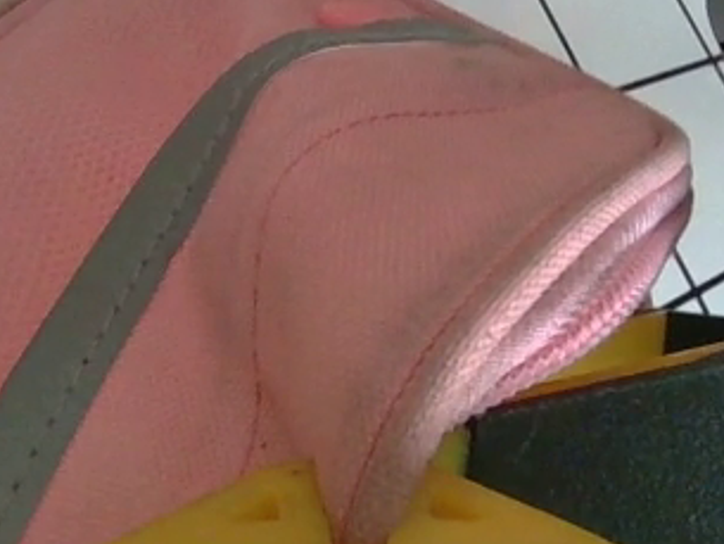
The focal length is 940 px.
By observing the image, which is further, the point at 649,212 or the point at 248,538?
the point at 649,212

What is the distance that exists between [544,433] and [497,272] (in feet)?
0.056

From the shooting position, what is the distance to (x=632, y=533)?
0.314ft

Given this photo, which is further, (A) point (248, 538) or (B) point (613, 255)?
(B) point (613, 255)

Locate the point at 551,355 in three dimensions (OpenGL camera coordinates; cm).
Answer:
(1.9, -0.8, -9.7)

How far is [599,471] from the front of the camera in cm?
9.5

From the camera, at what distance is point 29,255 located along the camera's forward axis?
0.162 m

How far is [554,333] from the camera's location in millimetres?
96

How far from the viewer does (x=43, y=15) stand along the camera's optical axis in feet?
0.633

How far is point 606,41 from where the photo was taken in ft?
1.520

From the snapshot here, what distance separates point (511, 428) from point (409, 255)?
0.020 metres

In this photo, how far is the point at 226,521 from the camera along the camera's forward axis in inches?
3.16

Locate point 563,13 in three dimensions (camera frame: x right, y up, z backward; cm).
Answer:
(9.9, 12.7, -45.4)

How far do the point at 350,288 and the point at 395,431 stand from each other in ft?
0.064

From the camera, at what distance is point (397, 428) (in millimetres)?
85
